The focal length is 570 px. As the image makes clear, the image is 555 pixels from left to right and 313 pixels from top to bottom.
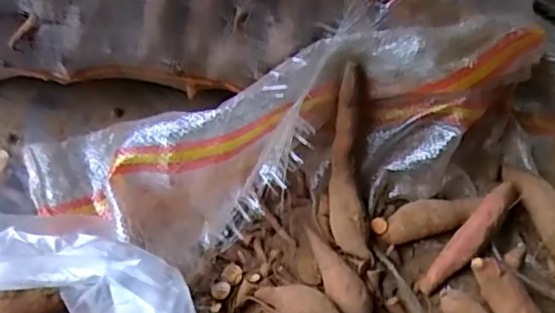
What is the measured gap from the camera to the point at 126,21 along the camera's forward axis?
17.37 inches

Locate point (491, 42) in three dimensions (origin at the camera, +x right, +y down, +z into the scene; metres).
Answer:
(0.173, -0.092, 0.465)

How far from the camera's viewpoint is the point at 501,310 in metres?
0.465

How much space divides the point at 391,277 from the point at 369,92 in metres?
0.158

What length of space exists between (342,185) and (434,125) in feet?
0.305

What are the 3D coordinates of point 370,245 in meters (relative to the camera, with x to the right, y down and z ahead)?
(0.081, 0.077, 0.497)

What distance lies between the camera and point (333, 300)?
45.3 centimetres

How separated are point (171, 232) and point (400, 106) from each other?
223mm

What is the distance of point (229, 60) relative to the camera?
48.5 centimetres

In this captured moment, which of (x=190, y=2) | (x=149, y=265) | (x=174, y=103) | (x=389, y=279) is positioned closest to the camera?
(x=149, y=265)

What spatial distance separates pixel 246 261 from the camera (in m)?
0.485

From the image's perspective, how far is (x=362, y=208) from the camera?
1.599 feet

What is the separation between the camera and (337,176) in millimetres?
503

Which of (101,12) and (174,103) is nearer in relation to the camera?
(101,12)

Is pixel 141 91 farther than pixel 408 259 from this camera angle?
Yes

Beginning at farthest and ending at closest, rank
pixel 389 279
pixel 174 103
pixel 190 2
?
pixel 174 103
pixel 389 279
pixel 190 2

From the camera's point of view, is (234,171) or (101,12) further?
(234,171)

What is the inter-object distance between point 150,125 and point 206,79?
78 mm

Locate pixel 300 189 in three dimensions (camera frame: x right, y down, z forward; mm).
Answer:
(21, 30, 523)

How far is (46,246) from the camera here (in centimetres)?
36.6

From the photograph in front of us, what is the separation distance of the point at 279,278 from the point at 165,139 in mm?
149

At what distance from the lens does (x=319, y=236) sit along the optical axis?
0.507 meters

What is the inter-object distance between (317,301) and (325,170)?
0.419 ft
